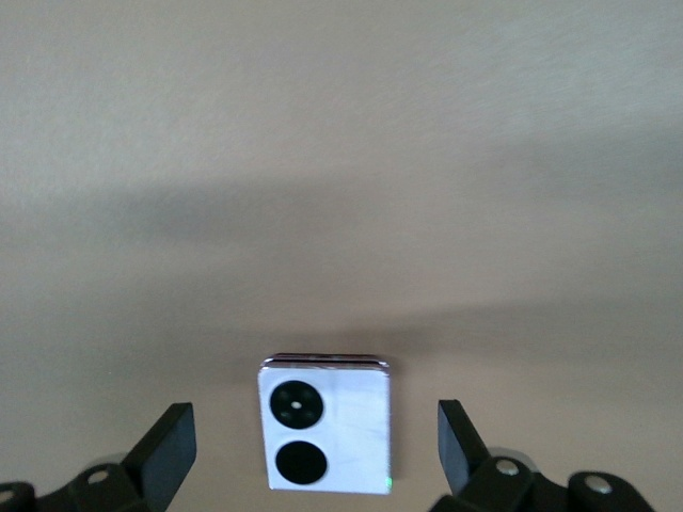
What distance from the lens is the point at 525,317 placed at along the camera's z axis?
0.219 m

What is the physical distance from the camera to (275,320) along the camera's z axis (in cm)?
23.5

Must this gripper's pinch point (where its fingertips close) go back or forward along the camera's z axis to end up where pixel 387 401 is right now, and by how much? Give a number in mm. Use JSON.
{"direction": "forward", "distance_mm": 62}

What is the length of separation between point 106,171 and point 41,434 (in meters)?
0.190

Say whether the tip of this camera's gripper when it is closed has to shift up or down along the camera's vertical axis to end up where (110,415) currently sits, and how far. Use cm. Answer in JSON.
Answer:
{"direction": "down", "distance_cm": 4.3}

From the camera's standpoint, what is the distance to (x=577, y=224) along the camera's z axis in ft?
0.669

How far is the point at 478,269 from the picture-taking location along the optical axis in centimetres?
21.5

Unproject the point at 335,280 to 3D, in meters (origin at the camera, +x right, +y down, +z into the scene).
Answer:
(-0.005, 0.012, 0.225)

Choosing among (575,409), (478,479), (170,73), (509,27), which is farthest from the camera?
(575,409)

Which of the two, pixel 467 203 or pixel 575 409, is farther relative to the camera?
pixel 575 409

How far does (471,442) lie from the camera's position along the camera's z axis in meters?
0.118

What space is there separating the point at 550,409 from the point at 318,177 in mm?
182

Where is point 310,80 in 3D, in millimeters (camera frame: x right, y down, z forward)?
(-17, -86, 200)

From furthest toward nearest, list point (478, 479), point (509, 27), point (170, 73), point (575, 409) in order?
1. point (575, 409)
2. point (170, 73)
3. point (509, 27)
4. point (478, 479)

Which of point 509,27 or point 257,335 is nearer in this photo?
point 509,27

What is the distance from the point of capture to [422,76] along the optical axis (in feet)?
0.638

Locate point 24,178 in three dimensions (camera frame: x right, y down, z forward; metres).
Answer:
(-0.180, -0.044, 0.229)

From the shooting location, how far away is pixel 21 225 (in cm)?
23.7

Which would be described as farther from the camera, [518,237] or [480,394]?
[480,394]

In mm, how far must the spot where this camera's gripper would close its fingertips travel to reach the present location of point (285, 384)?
68

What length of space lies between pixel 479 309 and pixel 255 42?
0.177 m

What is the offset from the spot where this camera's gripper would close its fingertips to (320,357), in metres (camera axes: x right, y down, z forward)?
(-0.003, -0.003, 0.071)

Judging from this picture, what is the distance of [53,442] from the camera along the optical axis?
276mm

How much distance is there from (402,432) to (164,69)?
238mm

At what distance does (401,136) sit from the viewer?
20.2 cm

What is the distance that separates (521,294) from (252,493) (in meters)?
0.210

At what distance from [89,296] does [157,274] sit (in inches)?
1.87
